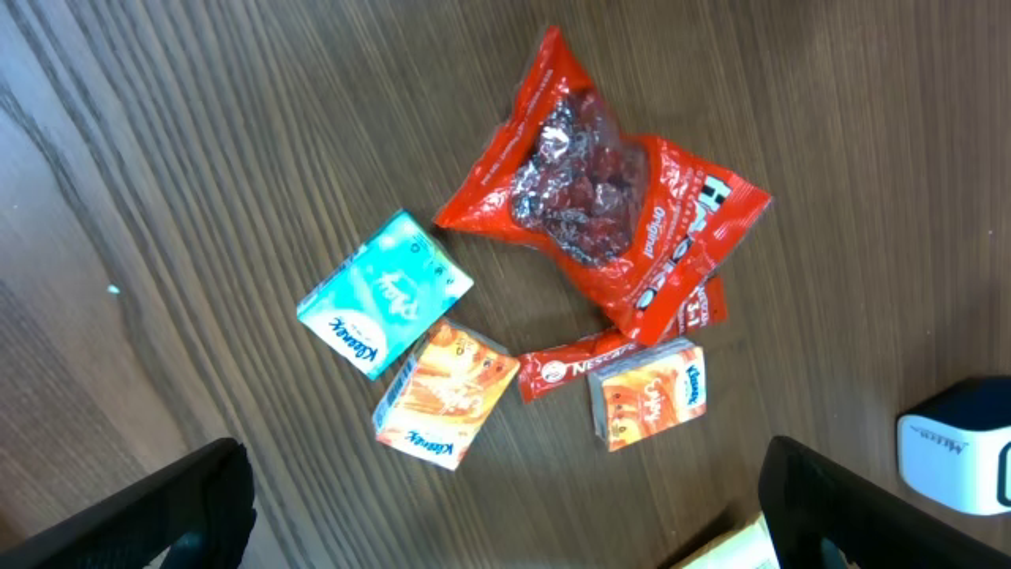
- What are the coordinates, in inches, of the packet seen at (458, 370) in a camera-centered frame with axes x right, y down, z forward?
= (-1.0, 1.8, 10.8)
